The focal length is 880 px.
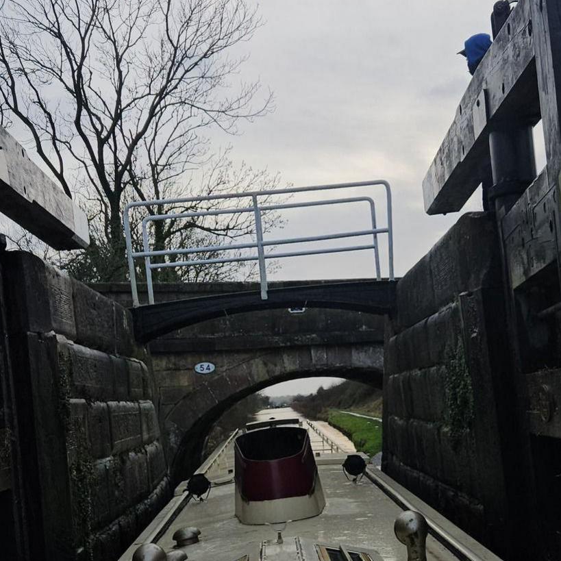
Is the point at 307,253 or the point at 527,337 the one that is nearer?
the point at 527,337

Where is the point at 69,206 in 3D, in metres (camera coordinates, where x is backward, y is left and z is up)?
(-8.15, 1.94, 0.68)

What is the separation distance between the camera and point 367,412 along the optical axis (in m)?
34.4

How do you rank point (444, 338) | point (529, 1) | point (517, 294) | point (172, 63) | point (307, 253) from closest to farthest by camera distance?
point (529, 1)
point (517, 294)
point (444, 338)
point (307, 253)
point (172, 63)

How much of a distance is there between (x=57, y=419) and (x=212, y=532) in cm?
149

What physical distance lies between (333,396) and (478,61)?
141 ft

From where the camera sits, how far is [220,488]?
31.2 feet

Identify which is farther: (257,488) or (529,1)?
(257,488)

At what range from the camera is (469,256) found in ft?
21.4

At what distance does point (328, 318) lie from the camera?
14.1 meters

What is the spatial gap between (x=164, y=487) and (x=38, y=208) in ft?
14.5

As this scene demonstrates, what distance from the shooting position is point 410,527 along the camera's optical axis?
436cm

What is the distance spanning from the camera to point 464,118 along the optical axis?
23.3ft

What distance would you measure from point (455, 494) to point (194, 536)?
2301mm

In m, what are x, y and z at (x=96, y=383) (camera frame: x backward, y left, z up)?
(-7.47, 1.56, -0.88)

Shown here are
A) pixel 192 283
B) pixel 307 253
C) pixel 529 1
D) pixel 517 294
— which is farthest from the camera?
pixel 192 283

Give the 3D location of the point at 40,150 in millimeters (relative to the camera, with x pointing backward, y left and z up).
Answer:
(-21341, 5764, 3113)

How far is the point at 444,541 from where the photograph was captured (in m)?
5.21

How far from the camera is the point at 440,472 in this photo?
7.75 metres

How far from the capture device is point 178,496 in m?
8.84

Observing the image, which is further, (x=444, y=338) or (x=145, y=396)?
(x=145, y=396)

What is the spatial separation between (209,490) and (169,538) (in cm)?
217

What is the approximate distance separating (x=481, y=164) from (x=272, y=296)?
3385mm
